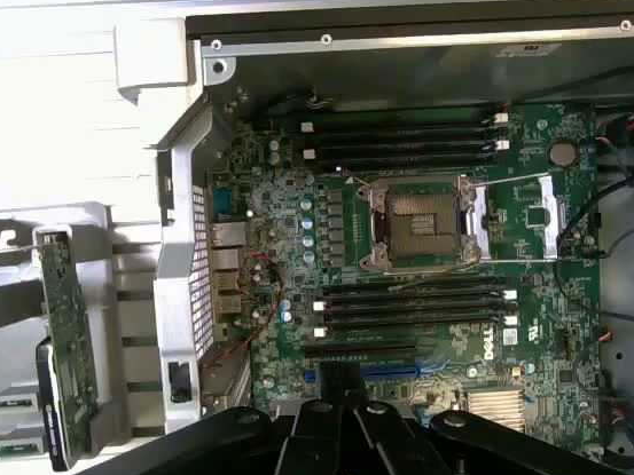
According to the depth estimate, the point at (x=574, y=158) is 14.2 in from the camera.
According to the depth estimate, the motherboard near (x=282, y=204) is 14.2 in from the camera.
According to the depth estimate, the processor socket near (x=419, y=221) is 14.2 in from the camera.
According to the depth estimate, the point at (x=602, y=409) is 14.2 in from the camera.
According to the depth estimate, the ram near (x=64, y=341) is 12.1 in from the camera.
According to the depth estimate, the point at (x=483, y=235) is 14.0 in from the camera.
